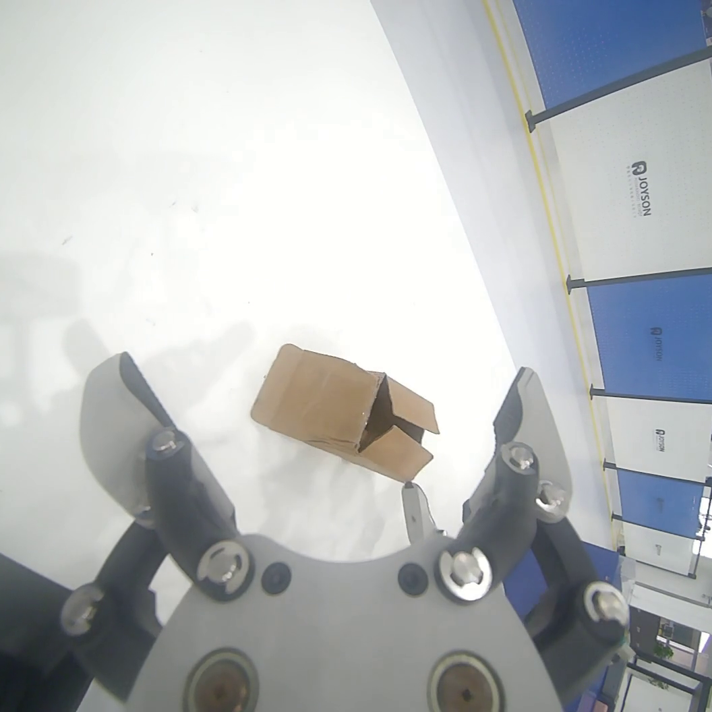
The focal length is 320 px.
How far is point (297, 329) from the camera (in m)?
0.312
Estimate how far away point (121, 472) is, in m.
0.080
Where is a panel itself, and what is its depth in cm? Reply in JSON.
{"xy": [656, 330], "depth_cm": 279.1}
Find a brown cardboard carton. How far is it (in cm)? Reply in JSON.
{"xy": [357, 414], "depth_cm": 25.8}
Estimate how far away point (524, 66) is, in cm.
222.1
